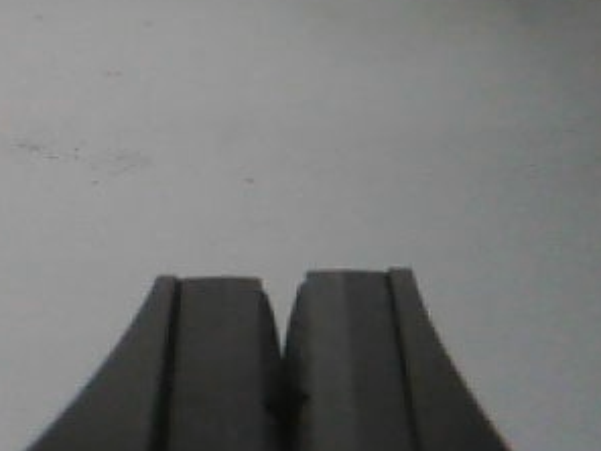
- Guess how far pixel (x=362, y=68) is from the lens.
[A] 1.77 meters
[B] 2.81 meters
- [B]
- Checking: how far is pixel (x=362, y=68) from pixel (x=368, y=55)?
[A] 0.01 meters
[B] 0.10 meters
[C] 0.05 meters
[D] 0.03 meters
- [B]
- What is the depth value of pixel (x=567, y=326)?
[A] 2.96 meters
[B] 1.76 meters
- [B]
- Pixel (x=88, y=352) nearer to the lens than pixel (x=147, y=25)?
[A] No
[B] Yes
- [B]
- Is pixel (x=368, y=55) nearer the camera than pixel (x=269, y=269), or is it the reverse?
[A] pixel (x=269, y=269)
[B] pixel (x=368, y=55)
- [A]
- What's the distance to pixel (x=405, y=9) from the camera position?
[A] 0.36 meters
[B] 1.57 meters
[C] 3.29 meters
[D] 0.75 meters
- [C]
